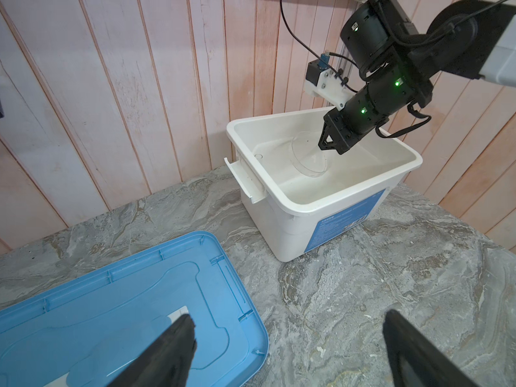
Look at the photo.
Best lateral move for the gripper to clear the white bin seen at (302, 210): left.
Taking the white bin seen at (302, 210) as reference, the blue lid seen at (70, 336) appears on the left side in the photo.
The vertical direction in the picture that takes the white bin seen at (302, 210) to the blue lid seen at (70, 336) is down.
